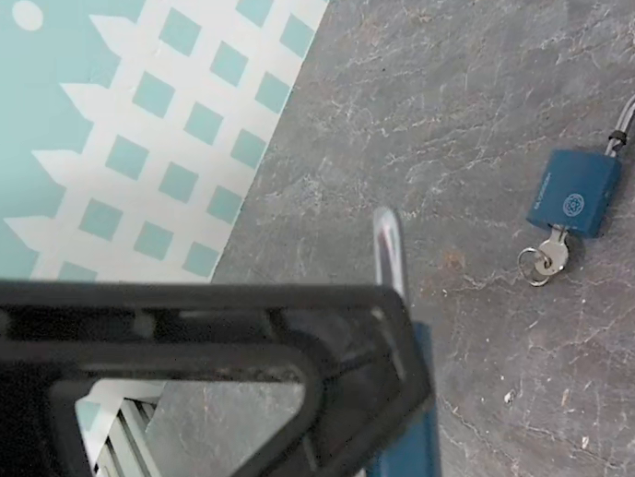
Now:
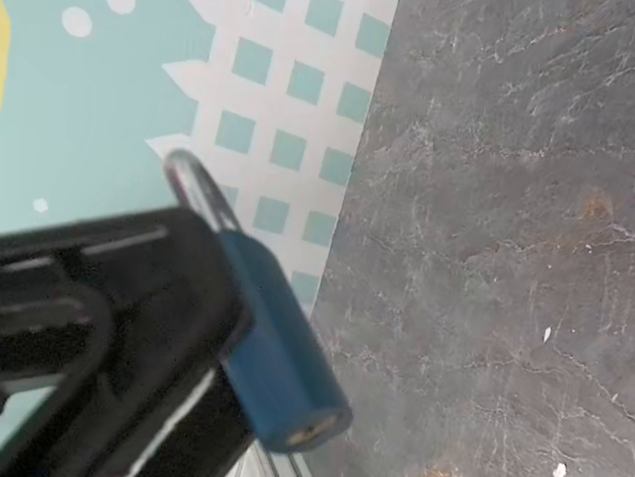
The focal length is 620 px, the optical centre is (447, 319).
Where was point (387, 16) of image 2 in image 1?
[289, 78]
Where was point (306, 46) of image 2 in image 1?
[208, 91]
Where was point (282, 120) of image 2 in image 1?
[176, 153]
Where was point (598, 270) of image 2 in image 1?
[450, 310]
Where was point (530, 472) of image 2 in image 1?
hidden
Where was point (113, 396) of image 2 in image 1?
moved
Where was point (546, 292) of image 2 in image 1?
hidden
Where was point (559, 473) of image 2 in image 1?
hidden
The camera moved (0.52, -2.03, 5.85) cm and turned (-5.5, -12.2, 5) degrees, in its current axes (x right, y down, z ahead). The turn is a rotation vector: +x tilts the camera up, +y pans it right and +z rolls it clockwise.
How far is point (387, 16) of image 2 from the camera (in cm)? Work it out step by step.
Match in image 1: (289, 78)
Lens distortion: small, but non-square pixels can throw off triangulation
Estimated depth: about 59.3 cm
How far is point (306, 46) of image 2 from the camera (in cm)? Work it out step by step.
Match in image 1: (208, 91)
Lens distortion: small, but non-square pixels can throw off triangulation
Estimated depth: about 56.8 cm
